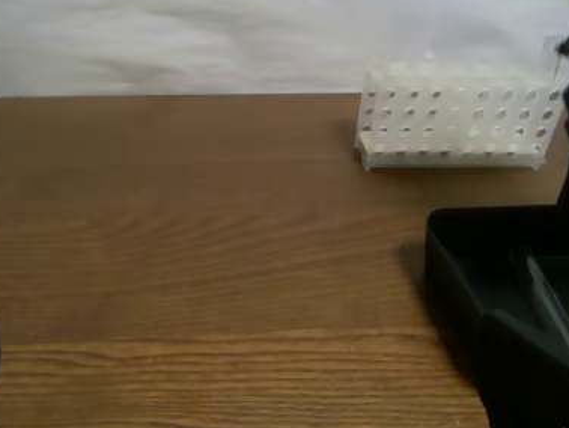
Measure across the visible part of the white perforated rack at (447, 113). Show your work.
Physical size: about 9.8 cm
Edge pixels: (463, 65), (463, 165)
Size in pixels = 165 - 65 = 100 px
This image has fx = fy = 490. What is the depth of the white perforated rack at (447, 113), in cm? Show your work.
Distance from the camera = focal length * physical size / size in pixels = 490 * 9.8 / 100 = 48.0 cm
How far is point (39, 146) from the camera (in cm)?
52.1
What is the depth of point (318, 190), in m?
0.452
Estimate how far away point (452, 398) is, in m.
0.273
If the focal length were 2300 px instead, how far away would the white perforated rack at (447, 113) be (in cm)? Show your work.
Distance from the camera = focal length * physical size / size in pixels = 2300 * 9.8 / 100 = 225.4 cm
